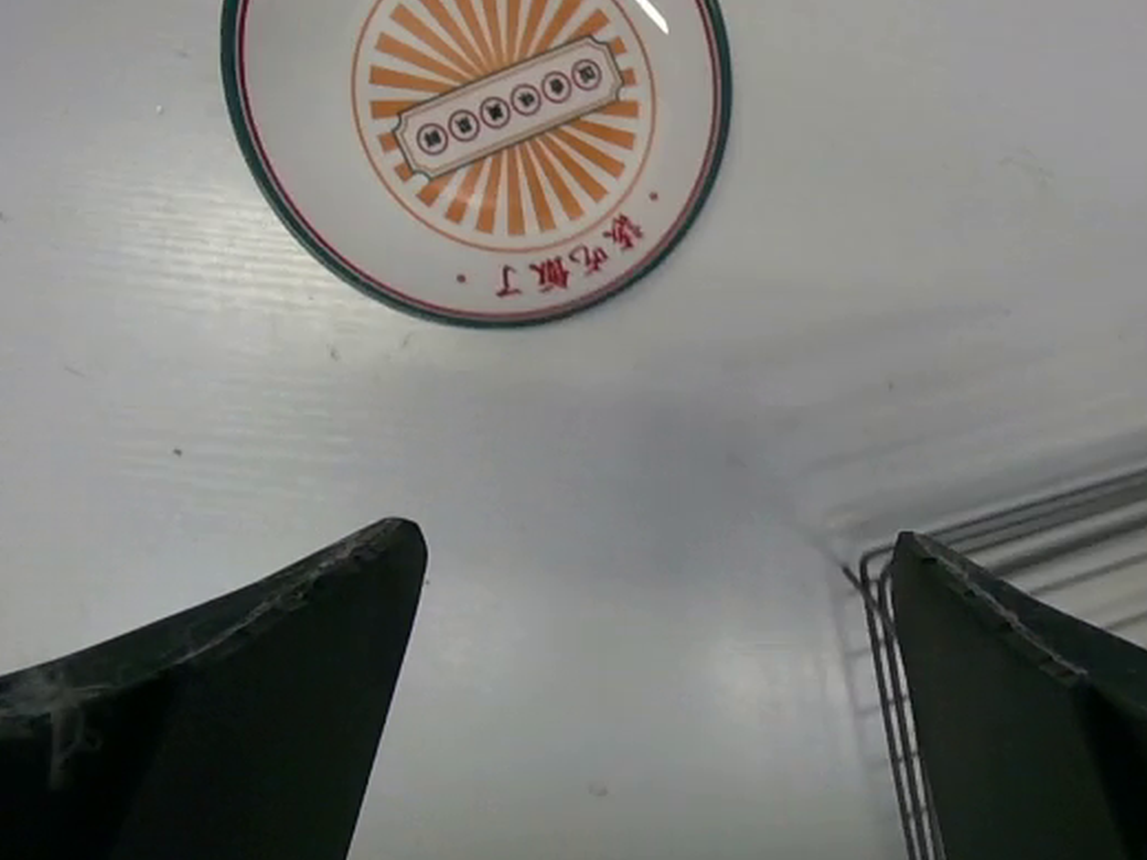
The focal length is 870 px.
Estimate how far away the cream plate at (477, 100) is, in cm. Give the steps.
Actual size ≈ 18.2 cm
Edges: (232, 117), (729, 117)
Apparent size = 729 − 232 = 497 px
Distance = focal length × actual size ÷ apparent size = 870 × 18.2 ÷ 497 = 31.9 cm
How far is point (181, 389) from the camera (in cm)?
31.8
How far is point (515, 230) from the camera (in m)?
0.332
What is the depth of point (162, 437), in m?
0.320
